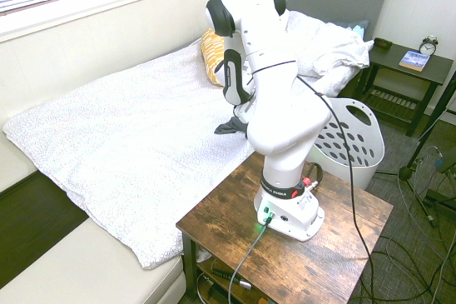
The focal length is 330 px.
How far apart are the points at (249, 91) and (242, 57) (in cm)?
17.2
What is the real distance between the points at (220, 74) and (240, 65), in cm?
20.5
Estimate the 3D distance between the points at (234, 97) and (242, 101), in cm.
3.3
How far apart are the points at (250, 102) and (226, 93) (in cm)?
20.6
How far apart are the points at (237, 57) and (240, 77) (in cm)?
8.1
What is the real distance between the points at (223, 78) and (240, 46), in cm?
25.5
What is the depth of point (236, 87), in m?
1.134
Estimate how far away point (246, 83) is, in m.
1.185
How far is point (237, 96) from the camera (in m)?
1.167
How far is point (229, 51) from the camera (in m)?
1.041
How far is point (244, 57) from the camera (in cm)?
105.2
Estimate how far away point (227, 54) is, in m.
1.046
